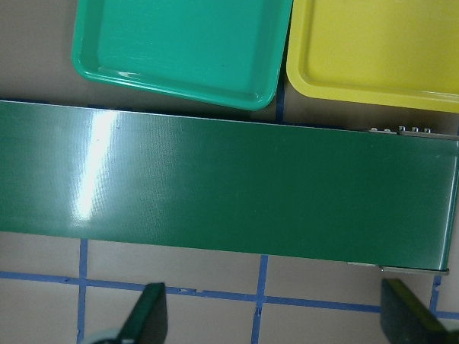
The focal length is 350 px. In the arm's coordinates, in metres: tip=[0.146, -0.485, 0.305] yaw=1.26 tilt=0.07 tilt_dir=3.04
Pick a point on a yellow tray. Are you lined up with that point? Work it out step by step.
Yellow tray: pixel (401, 43)
Going straight down, the gripper lands at: (259, 202)
Error right in the picture ≈ 0.181 m
Error up in the picture ≈ 0.189 m
Picture right, in the arm's axes = (cos(yaw), sin(yaw)) = (cos(1.26), sin(1.26)) = (0.306, 0.952)
Picture up, in the arm's axes = (-sin(yaw), cos(yaw)) = (-0.952, 0.306)
Move = error right × picture right + error up × picture up = 0.181 × (0.306, 0.952) + 0.189 × (-0.952, 0.306) = (-0.125, 0.230) m
Target = tip + move = (0.146, -0.485) + (-0.125, 0.230) = (0.021, -0.255) m
Length of the move = √((-0.125)² + 0.230²) = 0.262 m
Lined up (within 0.02 m)? 0.262 ≥ 0.02, so no
